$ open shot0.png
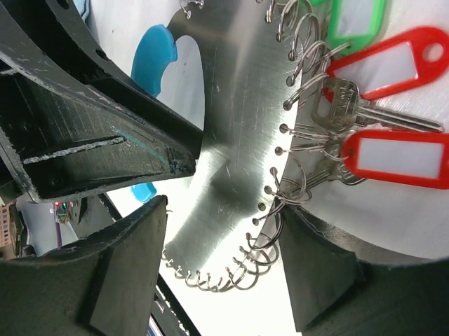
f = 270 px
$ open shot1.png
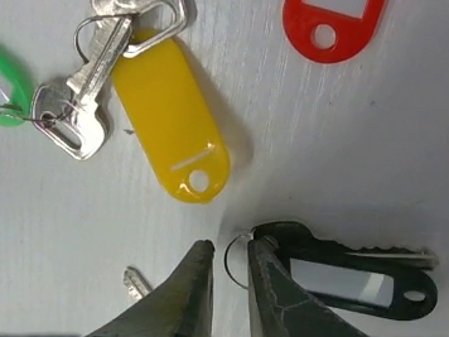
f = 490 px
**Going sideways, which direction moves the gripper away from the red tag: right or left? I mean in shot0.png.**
Left

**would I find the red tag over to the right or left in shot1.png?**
Right

